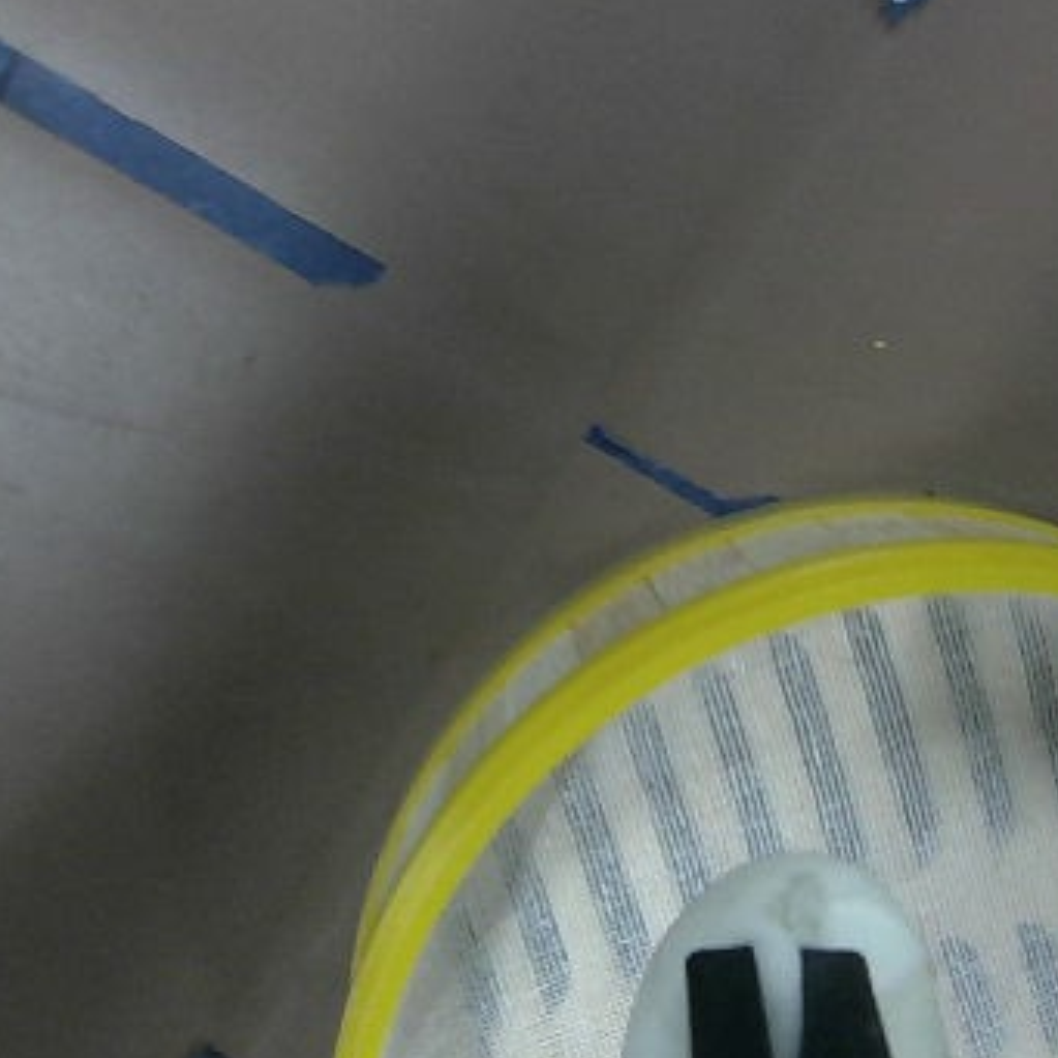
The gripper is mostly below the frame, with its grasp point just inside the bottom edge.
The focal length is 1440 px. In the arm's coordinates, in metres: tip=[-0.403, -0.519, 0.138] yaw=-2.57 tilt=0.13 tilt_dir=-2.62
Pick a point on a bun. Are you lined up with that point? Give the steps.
Bun: pixel (802, 907)
Going straight down, the gripper lands at: (681, 831)
Offset right in the image ≈ 0.006 m
Offset up in the image ≈ 0.013 m, ignoring height (the point only appears below the landing spot because of the viewpoint)
Image right, in the arm's axes = (cos(yaw), sin(yaw)) = (cos(-2.57), sin(-2.57)) = (-0.841, -0.541)
Image up, in the arm's axes = (-sin(yaw), cos(yaw)) = (0.541, -0.841)
Move = offset right × image right + offset up × image up = 0.006 × (-0.841, -0.541) + 0.013 × (0.541, -0.841) = (0.002, -0.014) m
New position = tip + move = (-0.403, -0.519) + (0.002, -0.014) = (-0.401, -0.533) m
Distance to move = √(0.002² + (-0.014)²) = 0.014 m
Lined up (within 0.02 m)? 0.014 < 0.02, so yes
